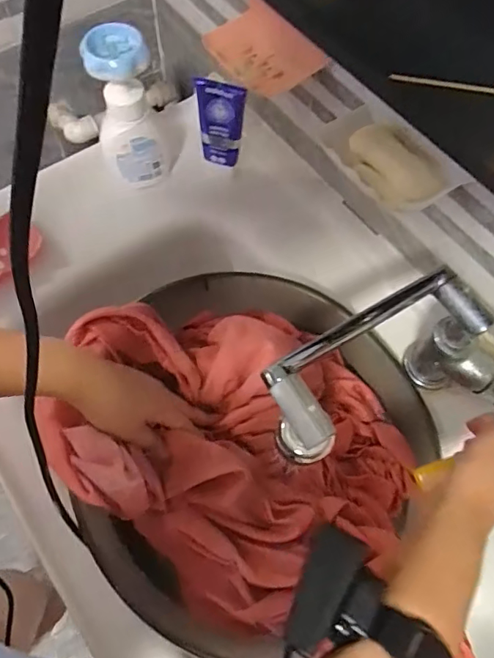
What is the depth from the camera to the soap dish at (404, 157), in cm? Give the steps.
Edges: (335, 120), (438, 199)
True span parallel to the image plane ≈ 12.4 cm
Span in the image = √((438 − 335)² + (199 − 120)²) = 130 px
Focal length ≈ 500 px
Depth = focal length × true span / span in the image = 500 × 12.4 / 130 = 47.7 cm
